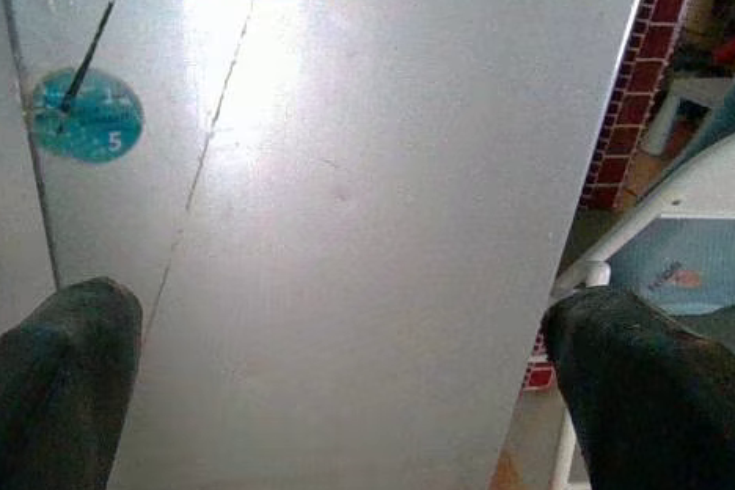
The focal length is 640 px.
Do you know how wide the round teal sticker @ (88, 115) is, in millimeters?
77 millimeters
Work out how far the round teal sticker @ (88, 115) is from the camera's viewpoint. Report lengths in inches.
18.2 inches
